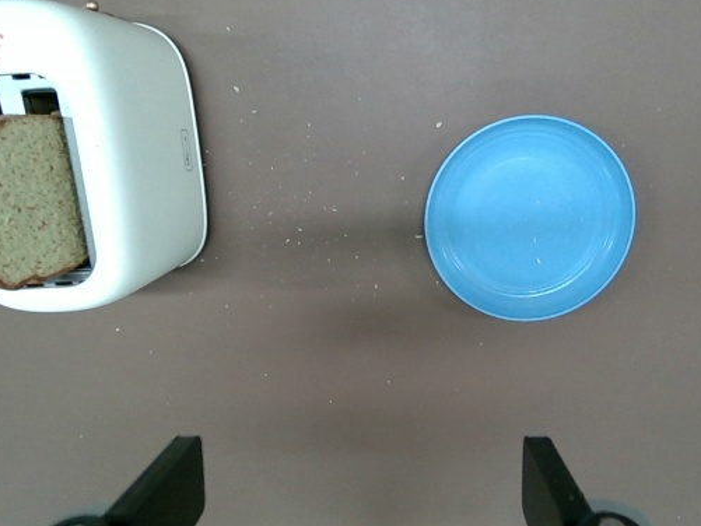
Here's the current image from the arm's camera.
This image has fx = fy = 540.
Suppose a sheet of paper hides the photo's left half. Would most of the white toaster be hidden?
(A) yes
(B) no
A
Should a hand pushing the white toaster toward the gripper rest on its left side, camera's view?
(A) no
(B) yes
B
